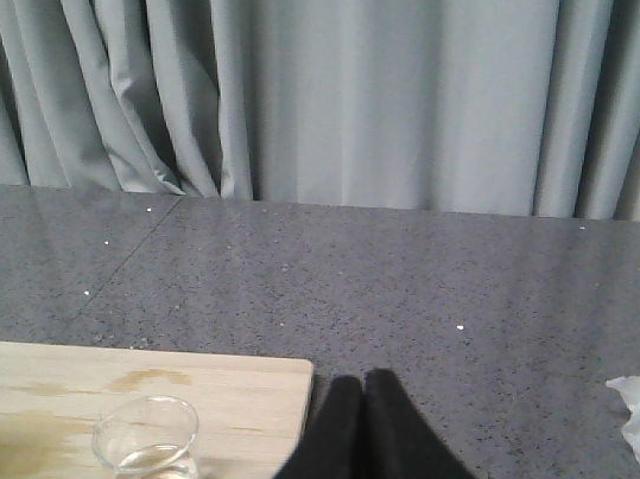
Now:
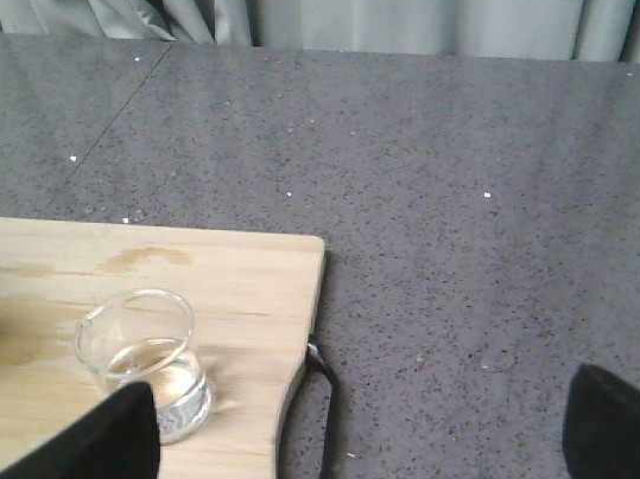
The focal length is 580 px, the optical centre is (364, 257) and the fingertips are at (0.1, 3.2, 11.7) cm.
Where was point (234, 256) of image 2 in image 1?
[231, 377]
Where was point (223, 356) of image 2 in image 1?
[218, 467]
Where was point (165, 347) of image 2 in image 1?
[169, 451]
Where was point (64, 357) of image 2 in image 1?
[70, 468]
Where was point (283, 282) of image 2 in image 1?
[274, 401]
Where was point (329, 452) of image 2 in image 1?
out of view
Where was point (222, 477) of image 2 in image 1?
out of view
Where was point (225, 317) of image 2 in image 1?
[220, 431]
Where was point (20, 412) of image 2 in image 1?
out of view
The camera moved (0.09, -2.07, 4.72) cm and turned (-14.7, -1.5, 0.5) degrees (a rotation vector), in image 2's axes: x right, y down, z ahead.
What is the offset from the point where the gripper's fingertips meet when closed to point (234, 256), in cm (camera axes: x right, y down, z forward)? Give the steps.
Match in image 1: (231, 377)
Lens distortion: small
With the camera's turn undone = (231, 377) rotated by (14.7, 1.5, -0.5) degrees = (250, 227)
Disparity in y = 227 - 256 = -29 px
Pixels from centre = 227 - 257 = -30 px
Depth = (focal length × move down - pixels from centre × move ahead) / disparity = (580 × (-2.07) - (-30) × 4.72) / (-29) = (-1200.6 - (-141.6)) / (-29) = -1059 / (-29) = 36.5 cm
Right of the camera = (x - centre x) × depth / focal length = (234 - 364) × 36.5 / 580 = -8.2 cm
Down from the camera = (y - centre y) × depth / focal length = (256 - 257) × 36.5 / 580 = -0.1 cm
Offset = (right, down, depth) - fingertips = (-8.2, -0.1, 36.5) - (0.1, 3.2, 11.7) = (-8.3, -3.3, 24.8) cm
Between the fingers? no
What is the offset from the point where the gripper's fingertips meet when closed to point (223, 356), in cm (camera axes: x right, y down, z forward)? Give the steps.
Match in image 1: (218, 467)
Lens distortion: small
With the camera's turn undone = (218, 467) rotated by (14.7, 1.5, -0.5) degrees = (243, 310)
Disparity in y = 310 - 356 = -46 px
Pixels from centre = 310 - 257 = 53 px
Depth = (focal length × move down - pixels from centre × move ahead) / disparity = (580 × (-2.07) - 53 × 4.72) / (-46) = (-1200.6 - 250.16) / (-46) = -1450.76 / (-46) = 31.5 cm
Right of the camera = (x - centre x) × depth / focal length = (223 - 364) × 31.5 / 580 = -7.7 cm
Down from the camera = (y - centre y) × depth / focal length = (356 - 257) × 31.5 / 580 = 5.4 cm
Offset = (right, down, depth) - fingertips = (-7.7, 5.4, 31.5) - (0.1, 3.2, 11.7) = (-7.8, 2.2, 19.8) cm
Between the fingers? no
